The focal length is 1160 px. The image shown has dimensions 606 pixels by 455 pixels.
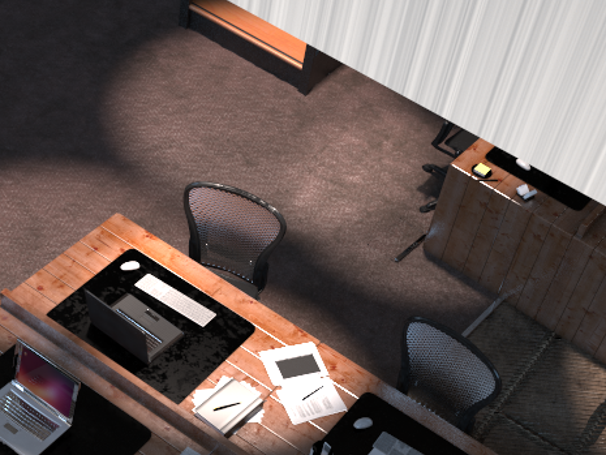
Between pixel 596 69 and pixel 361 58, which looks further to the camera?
pixel 361 58

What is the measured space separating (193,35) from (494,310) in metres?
3.27

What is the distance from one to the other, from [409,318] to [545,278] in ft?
5.45

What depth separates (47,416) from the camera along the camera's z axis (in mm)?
5239

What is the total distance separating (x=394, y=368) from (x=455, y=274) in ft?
3.14

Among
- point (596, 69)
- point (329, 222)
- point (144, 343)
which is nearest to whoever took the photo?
point (596, 69)

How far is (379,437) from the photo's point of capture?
5.49 meters

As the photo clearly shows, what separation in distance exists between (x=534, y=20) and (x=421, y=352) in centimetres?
559

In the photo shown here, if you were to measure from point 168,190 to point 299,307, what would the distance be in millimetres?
1255

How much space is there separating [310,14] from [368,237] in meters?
7.29

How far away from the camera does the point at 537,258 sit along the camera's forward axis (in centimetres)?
706

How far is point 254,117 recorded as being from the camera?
327 inches

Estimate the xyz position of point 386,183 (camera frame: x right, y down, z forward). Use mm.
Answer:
(576, -303, 8036)

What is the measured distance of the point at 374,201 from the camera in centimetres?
787

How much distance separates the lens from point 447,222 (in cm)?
736

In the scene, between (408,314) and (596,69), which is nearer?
(596,69)

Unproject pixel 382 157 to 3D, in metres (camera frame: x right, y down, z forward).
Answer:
(0.56, -0.49, 8.22)

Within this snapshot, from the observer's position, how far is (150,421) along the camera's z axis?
5372 mm

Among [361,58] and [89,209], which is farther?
[89,209]

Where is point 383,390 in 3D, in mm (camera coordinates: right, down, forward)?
(403, 814, 5738)

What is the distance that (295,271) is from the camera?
727 cm

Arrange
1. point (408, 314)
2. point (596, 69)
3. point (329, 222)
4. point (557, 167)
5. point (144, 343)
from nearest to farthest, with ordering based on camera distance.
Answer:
point (596, 69), point (557, 167), point (144, 343), point (408, 314), point (329, 222)

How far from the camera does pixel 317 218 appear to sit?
25.1ft
